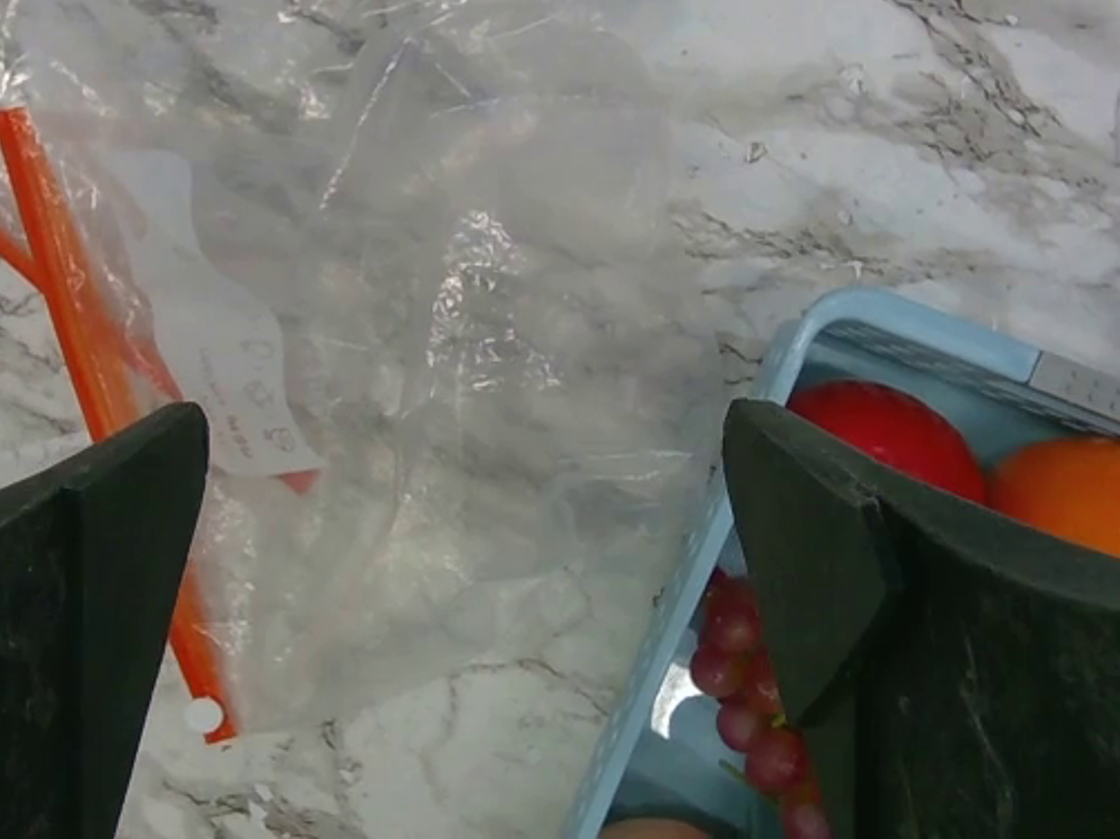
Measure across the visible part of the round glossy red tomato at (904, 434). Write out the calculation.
True size: about 5.8 cm
Edge pixels: (811, 387), (982, 473)
Size in the image = sqrt((982 - 811)^2 + (473 - 387)^2) = 191 px
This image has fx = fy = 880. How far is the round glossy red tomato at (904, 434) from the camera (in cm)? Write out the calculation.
Distance from the camera = focal length * true size / size in the image = 880 * 5.8 / 191 = 26.7 cm
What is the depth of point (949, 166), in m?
0.327
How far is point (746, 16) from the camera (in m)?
0.334
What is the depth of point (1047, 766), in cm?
6.6
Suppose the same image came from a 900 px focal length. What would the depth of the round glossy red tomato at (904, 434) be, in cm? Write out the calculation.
Distance from the camera = focal length * true size / size in the image = 900 * 5.8 / 191 = 27.3 cm
